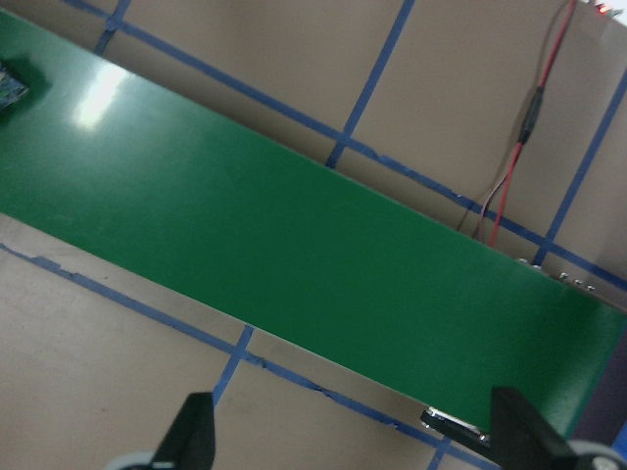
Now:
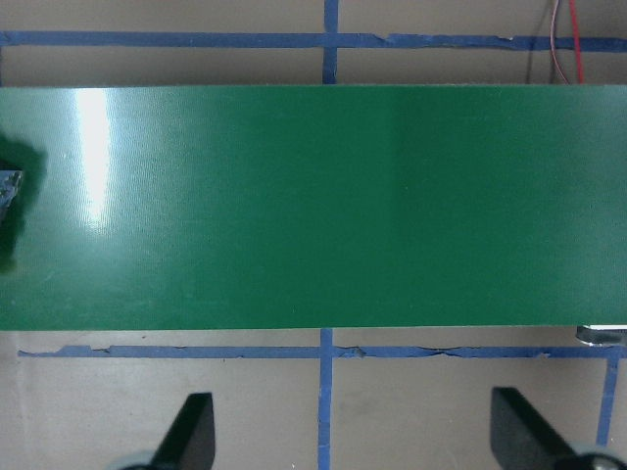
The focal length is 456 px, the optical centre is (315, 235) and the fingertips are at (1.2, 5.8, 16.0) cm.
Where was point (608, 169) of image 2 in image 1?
[478, 307]
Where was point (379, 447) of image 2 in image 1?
[242, 446]
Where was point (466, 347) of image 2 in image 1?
[342, 395]
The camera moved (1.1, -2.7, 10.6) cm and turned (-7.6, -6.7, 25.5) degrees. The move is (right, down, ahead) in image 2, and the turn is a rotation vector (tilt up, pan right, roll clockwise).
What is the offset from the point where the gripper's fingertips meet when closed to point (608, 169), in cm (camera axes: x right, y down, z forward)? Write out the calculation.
Same point in image 1: (478, 307)
Lens distortion: small
With the camera's turn undone = (478, 307) rotated by (7.6, 6.7, -25.5) degrees = (542, 157)
Shift in x = 542 − 608 = -66 px
Pixels from centre = 542 − 315 = 227 px
Depth = (focal length × move right − pixels from centre × move ahead) / shift = (456 × 1.1 − 227 × 10.6) / (-66) = (501.6 − 2406.2) / (-66) = -1904.6 / (-66) = 28.9 cm
Right of the camera = (x − centre x) × depth / focal length = (608 − 315) × 28.9 / 456 = 18.6 cm
Down from the camera = (y − centre y) × depth / focal length = (169 − 235) × 28.9 / 456 = -4.2 cm
Offset = (right, down, depth) − fingertips = (18.6, -4.2, 28.9) − (1.2, 5.8, 16.0) = (17.4, -10.0, 12.9) cm
Between the fingers? no
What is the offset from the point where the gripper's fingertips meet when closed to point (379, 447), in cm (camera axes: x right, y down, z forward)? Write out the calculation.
Same point in image 1: (242, 446)
Lens distortion: small
With the camera's turn undone = (242, 446) rotated by (7.6, 6.7, -25.5) degrees = (376, 377)
Shift in y = 377 − 447 = -70 px
Pixels from centre = 377 − 235 = 142 px
Depth = (focal length × move down − pixels from centre × move ahead) / shift = (456 × (-2.7) − 142 × 10.6) / (-70) = (-1231.2 − 1505.2) / (-70) = -2736.4 / (-70) = 39.1 cm
Right of the camera = (x − centre x) × depth / focal length = (379 − 315) × 39.1 / 456 = 5.5 cm
Down from the camera = (y − centre y) × depth / focal length = (447 − 235) × 39.1 / 456 = 18.2 cm
Offset = (right, down, depth) − fingertips = (5.5, 18.2, 39.1) − (1.2, 5.8, 16.0) = (4.3, 12.4, 23.1) cm
Between the fingers? no
